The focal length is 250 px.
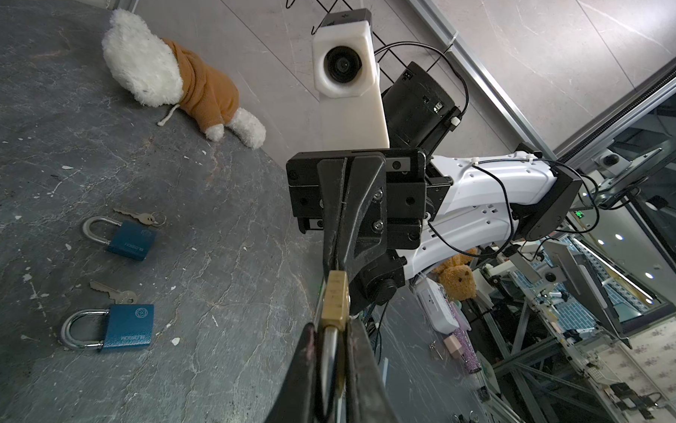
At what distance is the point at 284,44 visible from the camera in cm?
59.8

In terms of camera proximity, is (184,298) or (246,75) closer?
(184,298)

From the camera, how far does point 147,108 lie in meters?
0.434

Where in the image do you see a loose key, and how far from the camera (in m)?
(114,293), 0.248 m

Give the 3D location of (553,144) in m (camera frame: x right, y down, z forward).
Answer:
(0.530, -0.154, 0.617)

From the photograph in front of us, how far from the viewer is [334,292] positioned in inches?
3.82

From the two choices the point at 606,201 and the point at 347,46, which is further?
the point at 606,201

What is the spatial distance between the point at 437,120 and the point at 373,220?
0.126 metres

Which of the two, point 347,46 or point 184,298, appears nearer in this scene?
point 347,46

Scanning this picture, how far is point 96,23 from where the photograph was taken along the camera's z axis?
18.71 inches

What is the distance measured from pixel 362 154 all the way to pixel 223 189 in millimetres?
358

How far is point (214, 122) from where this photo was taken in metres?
0.492

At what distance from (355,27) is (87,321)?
308 millimetres

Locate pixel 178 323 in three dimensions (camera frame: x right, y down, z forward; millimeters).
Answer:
(-171, 111, 274)

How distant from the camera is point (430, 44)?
0.554 meters

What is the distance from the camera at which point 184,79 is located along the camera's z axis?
1.430 feet

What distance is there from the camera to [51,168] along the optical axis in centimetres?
27.1

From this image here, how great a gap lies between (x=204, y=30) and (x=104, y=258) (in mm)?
589
